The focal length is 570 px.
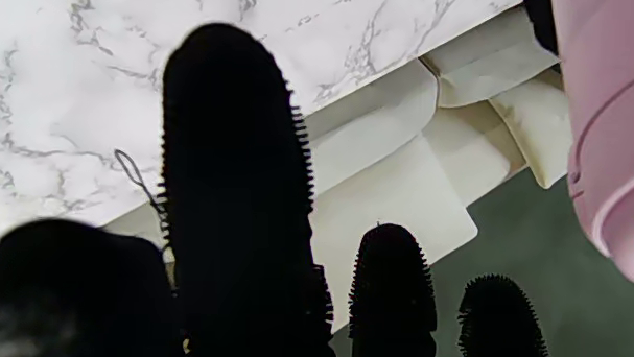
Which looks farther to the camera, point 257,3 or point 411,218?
point 411,218

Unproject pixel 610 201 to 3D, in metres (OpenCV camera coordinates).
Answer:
(0.048, 0.004, 0.088)

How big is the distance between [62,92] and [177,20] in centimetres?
6.7

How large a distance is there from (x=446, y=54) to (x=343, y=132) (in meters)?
0.212

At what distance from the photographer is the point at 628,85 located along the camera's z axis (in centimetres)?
8.8

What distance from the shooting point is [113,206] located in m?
0.443

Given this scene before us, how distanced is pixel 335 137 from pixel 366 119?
4.8 centimetres

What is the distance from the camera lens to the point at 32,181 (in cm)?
35.5

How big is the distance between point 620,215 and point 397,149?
62.3 cm

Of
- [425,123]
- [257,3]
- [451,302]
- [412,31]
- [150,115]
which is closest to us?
[257,3]

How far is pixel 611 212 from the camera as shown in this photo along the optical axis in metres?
0.088

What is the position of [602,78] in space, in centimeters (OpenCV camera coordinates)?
(5.0, -1.8, 9.4)

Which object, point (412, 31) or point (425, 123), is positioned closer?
point (412, 31)

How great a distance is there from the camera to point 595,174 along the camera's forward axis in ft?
0.299

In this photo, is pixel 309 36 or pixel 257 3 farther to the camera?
pixel 309 36

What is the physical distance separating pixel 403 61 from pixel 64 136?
1.050 feet

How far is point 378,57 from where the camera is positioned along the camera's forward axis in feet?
1.675

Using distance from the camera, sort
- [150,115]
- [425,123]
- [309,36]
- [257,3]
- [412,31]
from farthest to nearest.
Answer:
[425,123]
[412,31]
[309,36]
[150,115]
[257,3]

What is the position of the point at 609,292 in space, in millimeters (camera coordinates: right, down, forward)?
(388, 152, 705)

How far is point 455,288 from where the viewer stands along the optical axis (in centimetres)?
66.6

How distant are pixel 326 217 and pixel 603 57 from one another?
57.4cm

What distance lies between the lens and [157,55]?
0.327 metres

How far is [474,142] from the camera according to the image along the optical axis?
2.460ft
